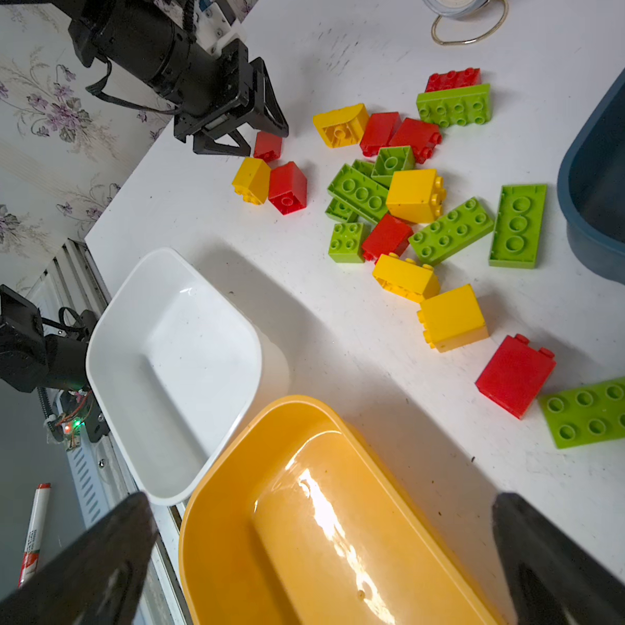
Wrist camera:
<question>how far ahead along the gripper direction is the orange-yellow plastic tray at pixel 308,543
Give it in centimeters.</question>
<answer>11.0 cm</answer>
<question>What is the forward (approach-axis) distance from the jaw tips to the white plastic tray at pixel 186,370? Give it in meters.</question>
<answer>0.274 m</answer>
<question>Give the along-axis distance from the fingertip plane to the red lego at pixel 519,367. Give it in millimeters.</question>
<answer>121 mm</answer>
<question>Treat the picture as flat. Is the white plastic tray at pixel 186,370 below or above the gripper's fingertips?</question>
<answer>Above</answer>
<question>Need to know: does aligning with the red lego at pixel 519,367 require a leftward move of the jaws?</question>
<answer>Nope</answer>
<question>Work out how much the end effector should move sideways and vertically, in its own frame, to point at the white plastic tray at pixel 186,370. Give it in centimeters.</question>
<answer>15.1 cm left; 15.4 cm down</answer>
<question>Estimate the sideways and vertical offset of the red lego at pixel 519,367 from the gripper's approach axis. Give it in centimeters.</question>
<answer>12.9 cm right; 4.4 cm down</answer>
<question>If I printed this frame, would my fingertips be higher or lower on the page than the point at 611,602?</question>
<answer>Higher</answer>
